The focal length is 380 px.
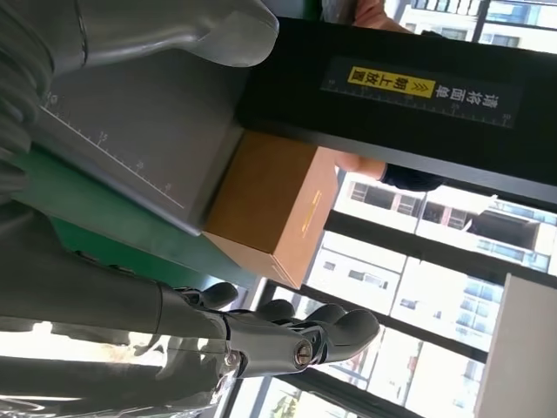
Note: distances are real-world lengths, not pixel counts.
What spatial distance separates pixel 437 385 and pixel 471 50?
6.689 feet

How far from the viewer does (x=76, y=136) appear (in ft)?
0.795

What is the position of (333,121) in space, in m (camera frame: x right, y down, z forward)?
(0.057, -0.090, 0.387)

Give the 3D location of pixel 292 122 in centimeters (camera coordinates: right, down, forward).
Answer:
(1.5, -9.2, 39.8)

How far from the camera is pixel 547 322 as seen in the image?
5.965 feet

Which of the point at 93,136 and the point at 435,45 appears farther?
the point at 435,45

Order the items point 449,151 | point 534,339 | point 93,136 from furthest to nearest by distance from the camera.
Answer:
point 534,339
point 449,151
point 93,136

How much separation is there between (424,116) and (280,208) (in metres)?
0.184

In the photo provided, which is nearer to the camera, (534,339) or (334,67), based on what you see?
(334,67)

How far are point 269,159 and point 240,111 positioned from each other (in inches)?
2.63

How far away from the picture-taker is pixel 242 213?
0.444 meters

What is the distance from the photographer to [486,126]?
0.349 metres

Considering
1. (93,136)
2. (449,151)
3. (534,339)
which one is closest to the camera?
(93,136)

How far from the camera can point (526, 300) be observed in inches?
74.11

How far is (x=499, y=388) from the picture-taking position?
1.727 meters

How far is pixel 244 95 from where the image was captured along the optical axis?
16.74 inches

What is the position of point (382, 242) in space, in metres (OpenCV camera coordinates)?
(0.651, 0.210, 2.343)

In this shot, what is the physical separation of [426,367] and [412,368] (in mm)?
73

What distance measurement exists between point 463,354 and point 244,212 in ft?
6.645

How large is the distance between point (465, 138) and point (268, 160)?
214 millimetres

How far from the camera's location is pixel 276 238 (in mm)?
438

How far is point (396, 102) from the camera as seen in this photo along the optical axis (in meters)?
0.377

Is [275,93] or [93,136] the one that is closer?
[93,136]
